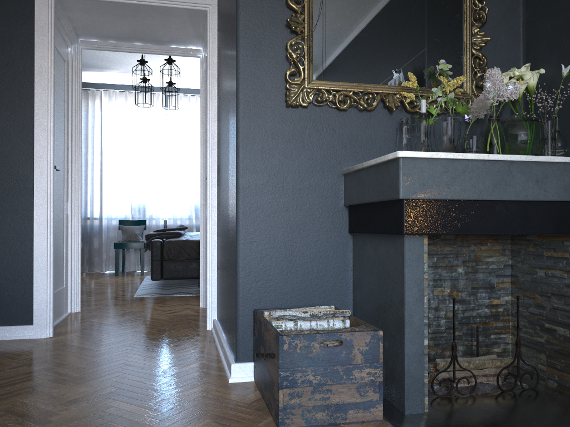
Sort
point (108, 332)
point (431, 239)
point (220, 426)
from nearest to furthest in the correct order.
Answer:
point (220, 426) < point (431, 239) < point (108, 332)

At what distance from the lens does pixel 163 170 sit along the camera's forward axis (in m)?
7.74

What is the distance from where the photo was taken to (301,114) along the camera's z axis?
232 centimetres

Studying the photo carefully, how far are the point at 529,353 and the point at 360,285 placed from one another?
2.96ft

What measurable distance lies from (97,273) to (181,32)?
15.0ft

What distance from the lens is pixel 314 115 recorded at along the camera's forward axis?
7.66ft

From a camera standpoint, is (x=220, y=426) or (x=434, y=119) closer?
(x=220, y=426)

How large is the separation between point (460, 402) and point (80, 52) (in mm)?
3822

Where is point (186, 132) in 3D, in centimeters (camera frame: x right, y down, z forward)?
(-156, -140, 780)

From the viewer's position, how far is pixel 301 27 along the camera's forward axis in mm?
2291

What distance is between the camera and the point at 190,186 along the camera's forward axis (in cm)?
776

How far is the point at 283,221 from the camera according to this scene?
2.30 metres

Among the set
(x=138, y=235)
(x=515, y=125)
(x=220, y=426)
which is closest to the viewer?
(x=220, y=426)

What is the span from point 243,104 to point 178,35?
2.04 metres

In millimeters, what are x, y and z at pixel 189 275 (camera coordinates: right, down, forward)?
(-970, 550, 5014)

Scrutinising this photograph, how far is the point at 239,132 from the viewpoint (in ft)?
7.40

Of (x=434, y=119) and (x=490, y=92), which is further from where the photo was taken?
(x=434, y=119)

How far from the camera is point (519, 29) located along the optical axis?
2.58 metres

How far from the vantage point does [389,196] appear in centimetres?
186

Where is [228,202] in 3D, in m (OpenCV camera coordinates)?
(-0.30, -0.10, 2.60)

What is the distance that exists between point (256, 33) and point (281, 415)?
1.64 meters

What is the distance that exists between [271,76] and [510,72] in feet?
3.77
